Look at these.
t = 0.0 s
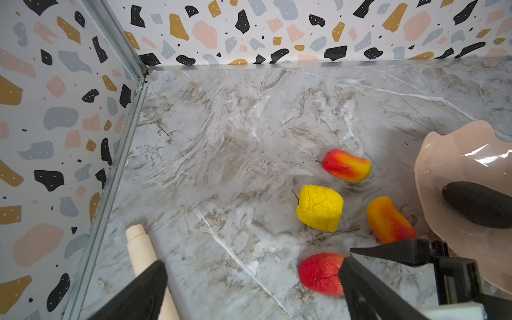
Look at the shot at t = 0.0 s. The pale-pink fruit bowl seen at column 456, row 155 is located 433 millimeters from the end effector's fingertips.
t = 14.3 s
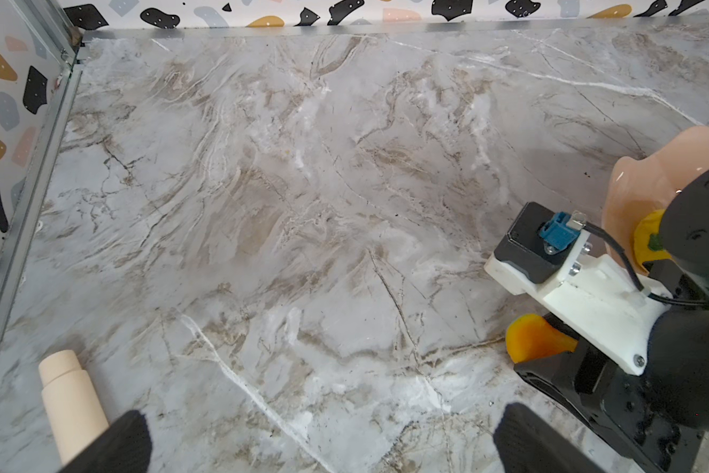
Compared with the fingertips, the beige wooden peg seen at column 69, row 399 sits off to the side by 185 millimeters to the left.
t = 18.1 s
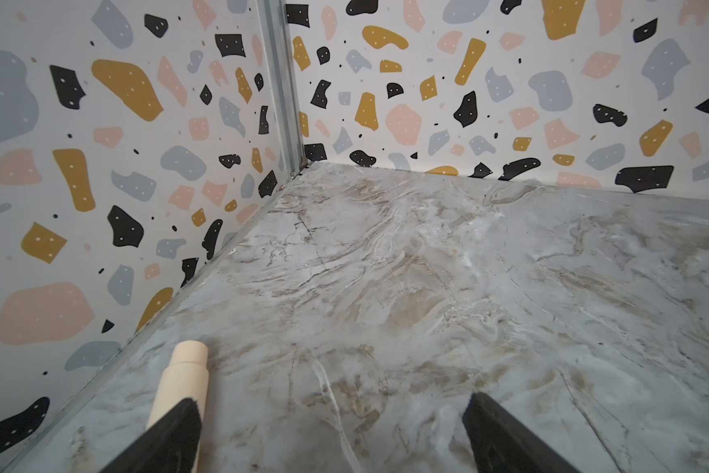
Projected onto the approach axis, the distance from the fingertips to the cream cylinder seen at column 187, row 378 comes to 72 millimeters.
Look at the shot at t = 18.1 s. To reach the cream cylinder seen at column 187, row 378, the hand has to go left.
